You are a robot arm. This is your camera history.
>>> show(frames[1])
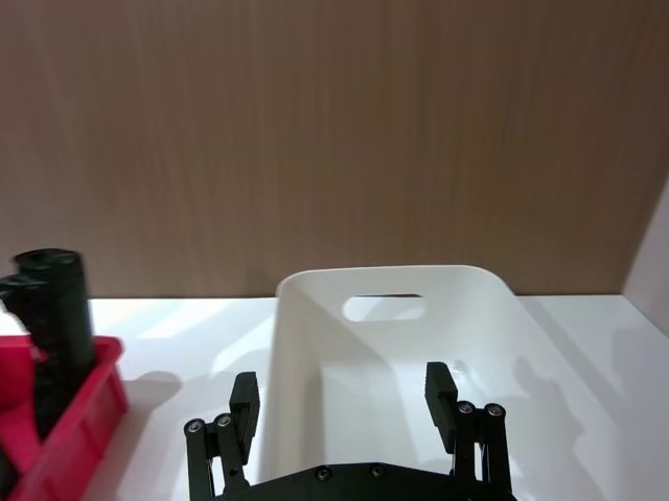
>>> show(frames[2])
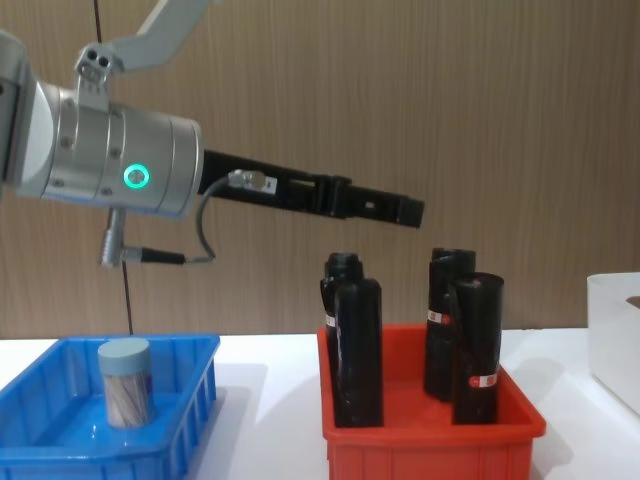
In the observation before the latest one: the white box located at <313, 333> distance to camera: 0.40 m
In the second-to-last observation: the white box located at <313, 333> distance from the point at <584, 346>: 0.31 m
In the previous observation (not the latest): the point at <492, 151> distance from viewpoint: 0.45 m
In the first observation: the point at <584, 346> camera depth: 0.46 m
